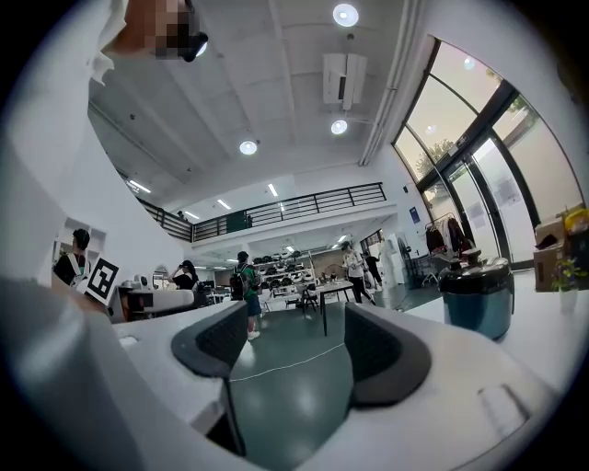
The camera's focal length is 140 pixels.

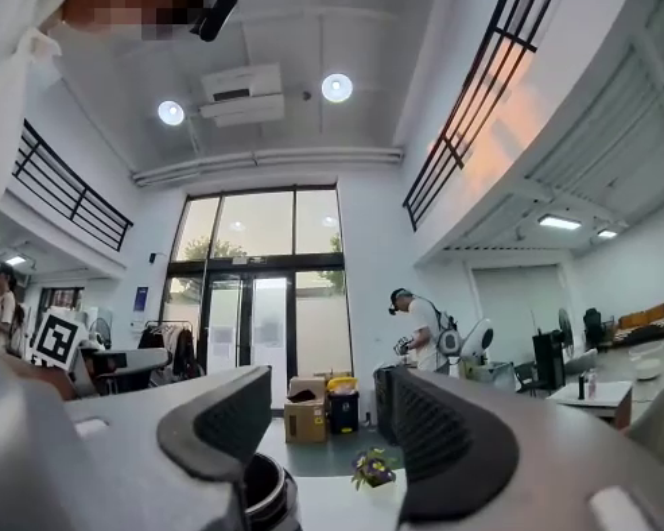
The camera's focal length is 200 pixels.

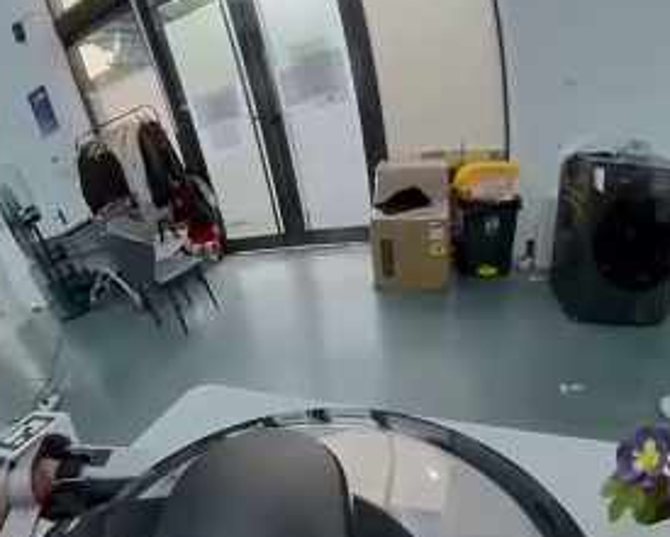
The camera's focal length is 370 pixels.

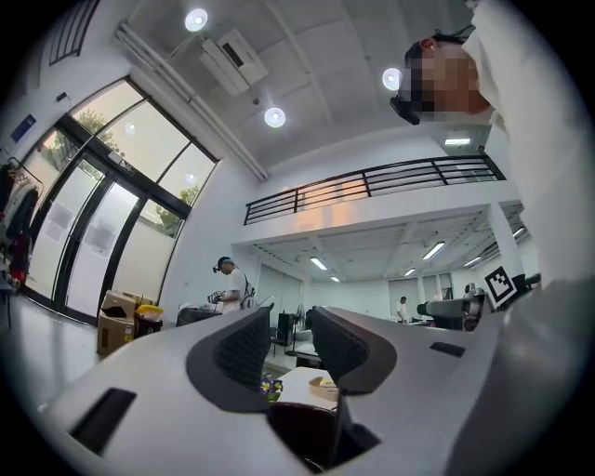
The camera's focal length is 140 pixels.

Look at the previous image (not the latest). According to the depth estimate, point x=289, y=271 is 2.93 metres from the camera.
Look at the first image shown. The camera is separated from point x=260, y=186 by 5.75 metres.
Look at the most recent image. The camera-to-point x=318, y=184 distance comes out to 3.03 metres.
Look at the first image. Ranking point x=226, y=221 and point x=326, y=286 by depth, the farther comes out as point x=226, y=221.
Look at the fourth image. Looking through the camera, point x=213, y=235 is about 2.84 metres away.
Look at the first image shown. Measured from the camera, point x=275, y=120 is 3.90 metres away.
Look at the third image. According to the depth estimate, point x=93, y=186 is 2.85 metres from the camera.
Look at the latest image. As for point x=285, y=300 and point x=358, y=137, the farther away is point x=285, y=300.
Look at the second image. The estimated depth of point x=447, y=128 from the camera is 2.20 metres.
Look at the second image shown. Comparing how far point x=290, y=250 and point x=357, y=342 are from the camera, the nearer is point x=357, y=342.
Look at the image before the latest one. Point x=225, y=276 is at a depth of 3.06 metres.
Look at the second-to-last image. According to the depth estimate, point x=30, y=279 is 3.23 metres from the camera.
